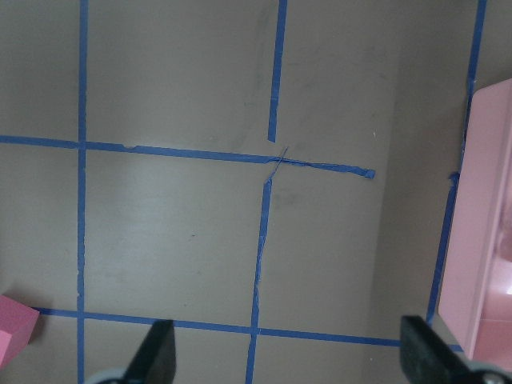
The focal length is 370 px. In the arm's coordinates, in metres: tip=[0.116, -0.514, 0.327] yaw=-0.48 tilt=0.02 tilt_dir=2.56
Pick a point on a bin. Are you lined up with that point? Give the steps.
Bin: pixel (488, 225)
Where the gripper would land: (274, 211)
Gap right in the picture ≈ 0.223 m
Gap up in the picture ≈ -0.004 m
Picture right, in the arm's axes = (cos(yaw), sin(yaw)) = (cos(-0.48), sin(-0.48)) = (0.887, -0.462)
Picture up, in the arm's axes = (-sin(yaw), cos(yaw)) = (0.462, 0.887)
Move = gap right * picture right + gap up * picture up = 0.223 * (0.887, -0.462) + (-0.004) * (0.462, 0.887) = (0.196, -0.107) m
New position = tip + move = (0.116, -0.514) + (0.196, -0.107) = (0.312, -0.621) m
Length of the move = sqrt(0.196^2 + (-0.107)^2) = 0.223 m
Lined up (within 0.02 m)? 0.223 >= 0.02, so no
